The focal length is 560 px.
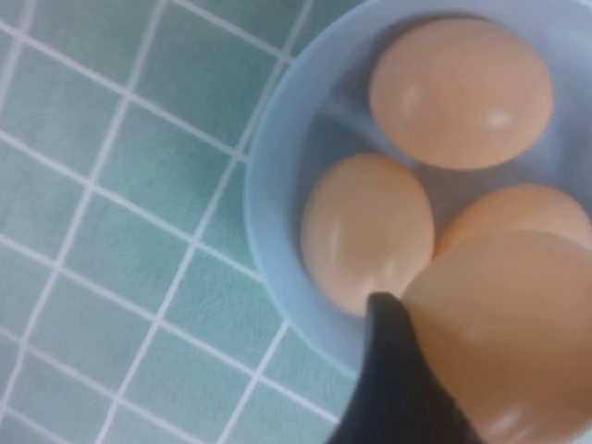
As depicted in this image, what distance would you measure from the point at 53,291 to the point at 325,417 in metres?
0.130

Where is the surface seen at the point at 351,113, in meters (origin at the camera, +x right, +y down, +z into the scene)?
(0.022, -0.041, 0.198)

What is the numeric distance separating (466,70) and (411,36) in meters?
0.021

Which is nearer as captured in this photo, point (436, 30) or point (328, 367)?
point (436, 30)

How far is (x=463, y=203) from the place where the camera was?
0.654 ft

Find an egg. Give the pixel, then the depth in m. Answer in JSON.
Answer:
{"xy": [517, 334], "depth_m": 0.101}

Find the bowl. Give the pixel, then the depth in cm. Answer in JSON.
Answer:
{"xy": [277, 185], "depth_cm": 18.5}

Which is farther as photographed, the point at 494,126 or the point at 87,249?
the point at 87,249

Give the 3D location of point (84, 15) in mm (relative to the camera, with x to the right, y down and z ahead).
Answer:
(-78, -82, 216)

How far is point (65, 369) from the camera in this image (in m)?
0.255

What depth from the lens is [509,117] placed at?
0.157 m

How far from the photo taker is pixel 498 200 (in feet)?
0.567

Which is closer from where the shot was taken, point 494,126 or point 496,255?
point 496,255

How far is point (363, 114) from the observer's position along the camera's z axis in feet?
0.650

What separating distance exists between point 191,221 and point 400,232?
0.302ft

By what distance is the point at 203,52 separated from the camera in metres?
0.210

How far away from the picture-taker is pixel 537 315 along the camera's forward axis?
0.102 metres

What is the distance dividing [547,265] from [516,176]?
0.095m

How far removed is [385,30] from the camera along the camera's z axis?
17.4cm
